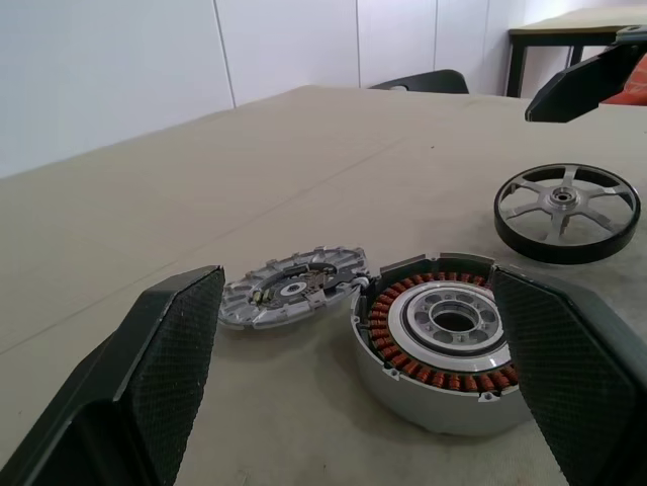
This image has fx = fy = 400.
Operator: The spoked rotor at <567, 214> from pixel <288, 413>, distance?
Robot: Around 8.2 inches
Operator: At what distance from the camera does the spoked rotor at <567, 214> appear?
Robot: Around 9.8 inches
Operator: depth from camera for pixel <414, 317>
Robot: Around 7.1 inches
Operator: What's the depth of pixel <556, 443> in this frame?
Robot: Around 2.9 inches
